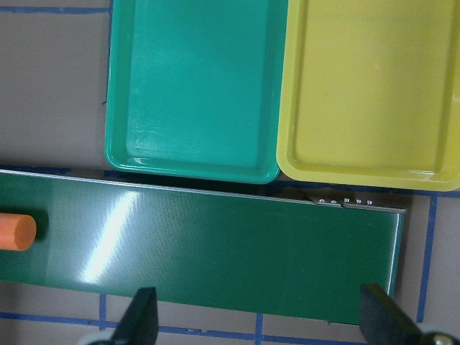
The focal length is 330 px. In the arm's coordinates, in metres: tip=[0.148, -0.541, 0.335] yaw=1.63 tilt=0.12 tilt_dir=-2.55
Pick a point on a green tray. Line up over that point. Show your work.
Green tray: at (195, 73)
Spot straight below the gripper: (254, 215)
Error right in the picture ≈ -0.080 m
Error up in the picture ≈ 0.198 m
Picture right, in the arm's axes = (cos(yaw), sin(yaw)) = (cos(1.63), sin(1.63)) = (-0.059, 0.998)
Picture up, in the arm's axes = (-sin(yaw), cos(yaw)) = (-0.998, -0.059)
Move = error right · picture right + error up · picture up = -0.080 · (-0.059, 0.998) + 0.198 · (-0.998, -0.059) = (-0.193, -0.092) m
New position = tip + move = (0.148, -0.541) + (-0.193, -0.092) = (-0.045, -0.633) m
Length of the move = √((-0.193)² + (-0.092)²) = 0.214 m
Already lined up (within 0.02 m)? 0.214 ≥ 0.02, so no
